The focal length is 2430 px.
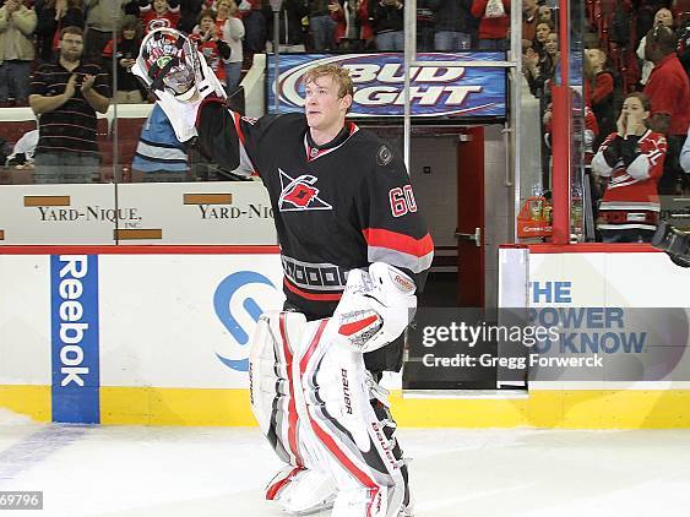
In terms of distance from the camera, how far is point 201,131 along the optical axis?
749cm

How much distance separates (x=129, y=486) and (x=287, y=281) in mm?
1190

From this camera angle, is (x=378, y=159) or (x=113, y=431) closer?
(x=378, y=159)

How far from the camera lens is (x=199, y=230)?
10468 millimetres

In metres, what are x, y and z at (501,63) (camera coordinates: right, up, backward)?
(0.69, 0.87, -10.76)

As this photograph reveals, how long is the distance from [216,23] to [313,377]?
6.45 m

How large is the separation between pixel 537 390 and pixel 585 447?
0.70 meters

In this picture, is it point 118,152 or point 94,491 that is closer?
point 94,491

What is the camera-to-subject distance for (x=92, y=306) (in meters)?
10.2

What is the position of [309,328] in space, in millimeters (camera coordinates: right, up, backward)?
(-101, -200, -6906)

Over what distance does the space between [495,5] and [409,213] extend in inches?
234

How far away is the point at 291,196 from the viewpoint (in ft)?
23.1

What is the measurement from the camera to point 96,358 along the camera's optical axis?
33.6 feet

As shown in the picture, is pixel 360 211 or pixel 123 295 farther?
pixel 123 295

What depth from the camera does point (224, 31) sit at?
12405 mm

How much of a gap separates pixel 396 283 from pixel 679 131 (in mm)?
4438

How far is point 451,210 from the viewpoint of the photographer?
17.7 metres

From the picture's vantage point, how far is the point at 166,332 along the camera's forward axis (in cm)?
1023

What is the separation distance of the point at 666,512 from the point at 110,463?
2245mm

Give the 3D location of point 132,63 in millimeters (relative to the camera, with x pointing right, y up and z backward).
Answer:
(-941, 867, -10772)

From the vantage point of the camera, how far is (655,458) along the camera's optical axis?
357 inches
